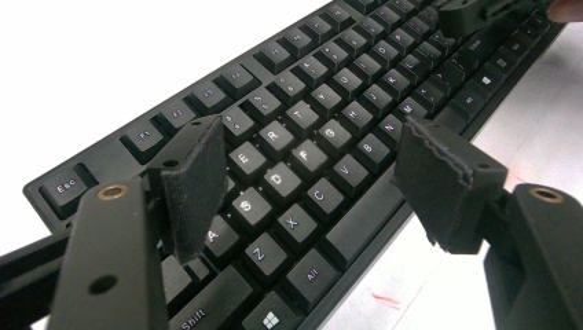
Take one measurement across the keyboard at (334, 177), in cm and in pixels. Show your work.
Physical span ≈ 13.1 cm
Edge pixels: (254, 47), (378, 250)
Span in the image = √((378 − 254)² + (250 − 47)²) = 238 px
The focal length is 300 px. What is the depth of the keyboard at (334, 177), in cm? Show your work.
Distance = focal length × physical span ÷ span in the image = 300 × 13.1 ÷ 238 = 16.5 cm
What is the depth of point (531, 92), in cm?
21.4
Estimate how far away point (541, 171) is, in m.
0.183
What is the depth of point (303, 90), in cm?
16.3
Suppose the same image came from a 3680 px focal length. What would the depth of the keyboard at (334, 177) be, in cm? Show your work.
Distance = focal length × physical span ÷ span in the image = 3680 × 13.1 ÷ 238 = 202.6 cm
